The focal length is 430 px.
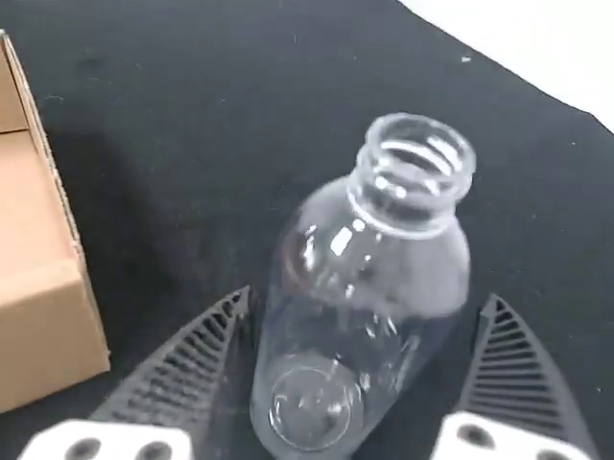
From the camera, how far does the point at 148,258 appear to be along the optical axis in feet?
0.623

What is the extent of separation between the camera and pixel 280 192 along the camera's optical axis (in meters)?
0.231

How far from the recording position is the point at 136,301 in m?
0.178

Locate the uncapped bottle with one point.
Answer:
(360, 307)

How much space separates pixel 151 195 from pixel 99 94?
8.3cm

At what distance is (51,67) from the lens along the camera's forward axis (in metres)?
0.258

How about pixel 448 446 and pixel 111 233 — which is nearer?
pixel 448 446

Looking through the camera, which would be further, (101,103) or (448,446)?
(101,103)

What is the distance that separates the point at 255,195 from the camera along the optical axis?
0.744 ft

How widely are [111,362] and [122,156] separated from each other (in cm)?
10.7

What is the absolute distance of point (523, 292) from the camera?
216mm

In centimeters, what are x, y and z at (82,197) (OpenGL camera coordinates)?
(-10.2, 1.4, -20.4)

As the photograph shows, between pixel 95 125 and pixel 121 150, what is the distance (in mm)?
24

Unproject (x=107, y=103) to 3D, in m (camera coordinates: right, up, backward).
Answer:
(-0.108, 0.069, -0.247)

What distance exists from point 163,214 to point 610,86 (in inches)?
14.98

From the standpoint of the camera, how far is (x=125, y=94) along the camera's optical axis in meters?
0.256

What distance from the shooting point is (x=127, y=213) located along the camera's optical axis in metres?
0.202

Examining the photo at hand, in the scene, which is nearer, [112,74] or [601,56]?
[112,74]
